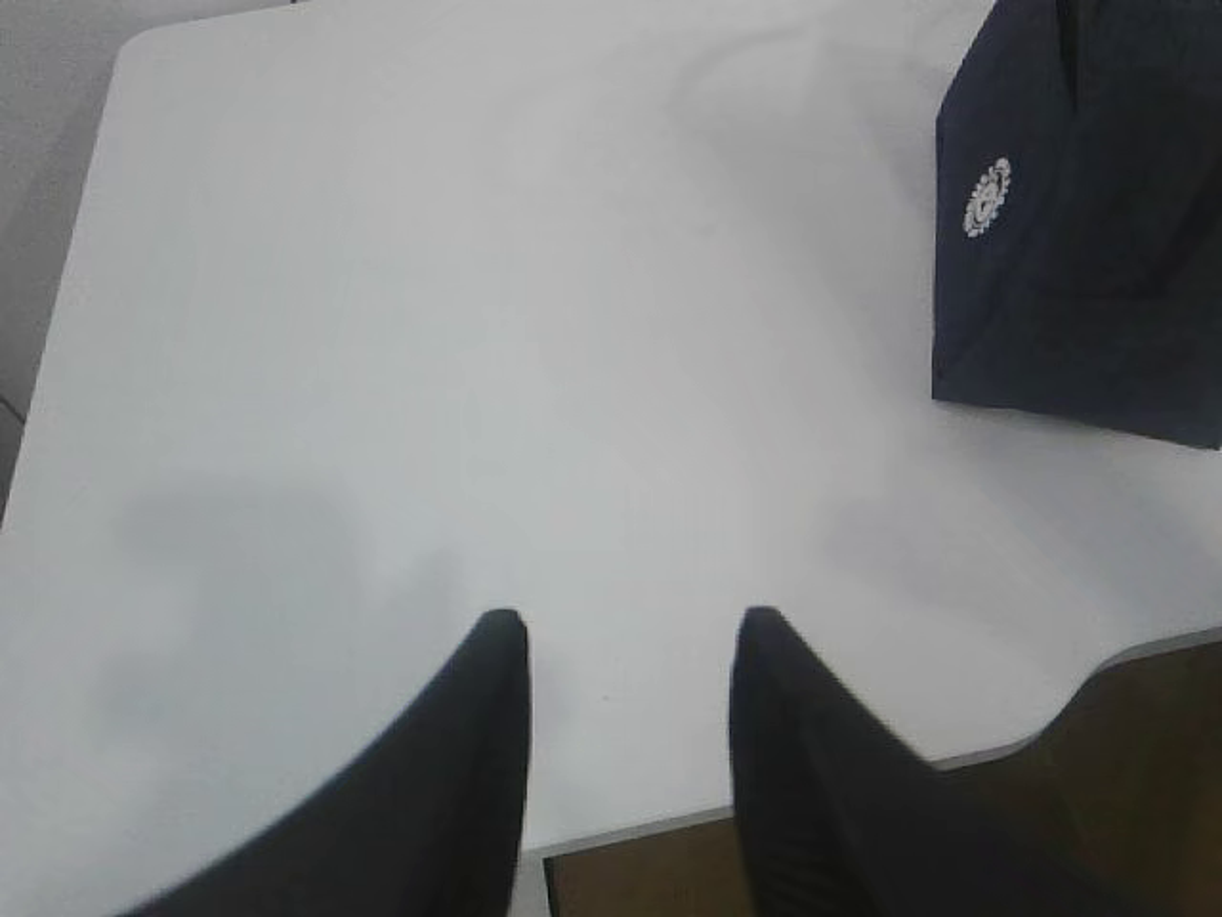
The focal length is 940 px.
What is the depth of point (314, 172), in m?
0.569
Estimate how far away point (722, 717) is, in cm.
34.4
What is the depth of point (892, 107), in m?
0.568
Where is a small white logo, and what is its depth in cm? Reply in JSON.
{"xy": [990, 191], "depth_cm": 38.9}
